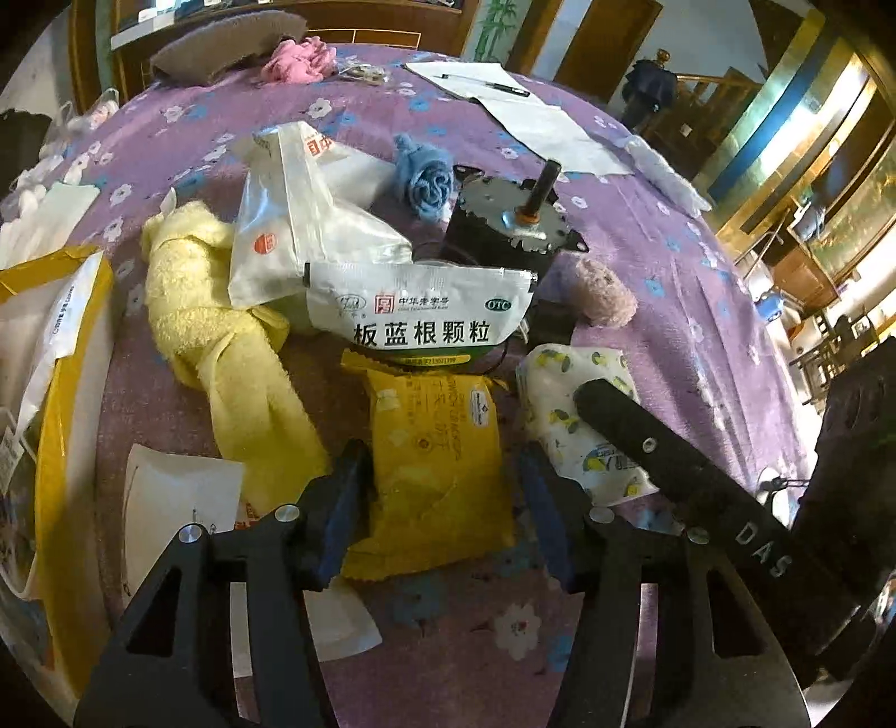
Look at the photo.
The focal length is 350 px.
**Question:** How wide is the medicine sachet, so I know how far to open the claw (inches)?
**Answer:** Around 1.4 in

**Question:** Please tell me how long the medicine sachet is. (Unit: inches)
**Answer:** Around 3.1 in

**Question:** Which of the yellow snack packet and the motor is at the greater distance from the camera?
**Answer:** The motor

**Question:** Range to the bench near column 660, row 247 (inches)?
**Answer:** Around 10.8 in

